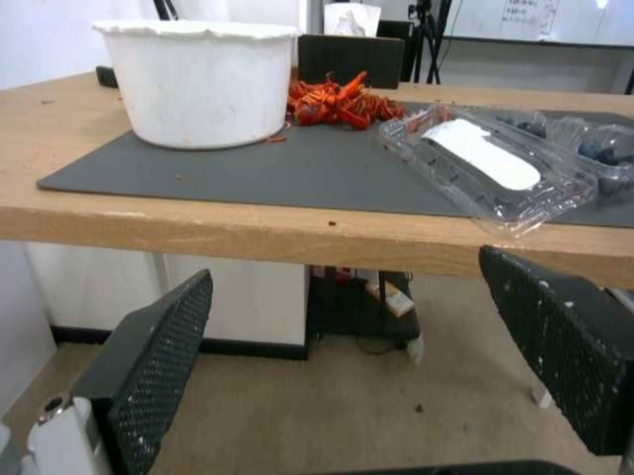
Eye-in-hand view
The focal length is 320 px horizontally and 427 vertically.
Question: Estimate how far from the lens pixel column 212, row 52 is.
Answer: ~11.8 inches

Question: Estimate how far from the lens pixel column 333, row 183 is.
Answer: ~11.6 inches

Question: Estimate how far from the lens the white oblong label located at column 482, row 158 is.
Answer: ~11.1 inches

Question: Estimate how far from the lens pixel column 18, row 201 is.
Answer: ~9.8 inches

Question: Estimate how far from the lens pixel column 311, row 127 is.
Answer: ~17.1 inches

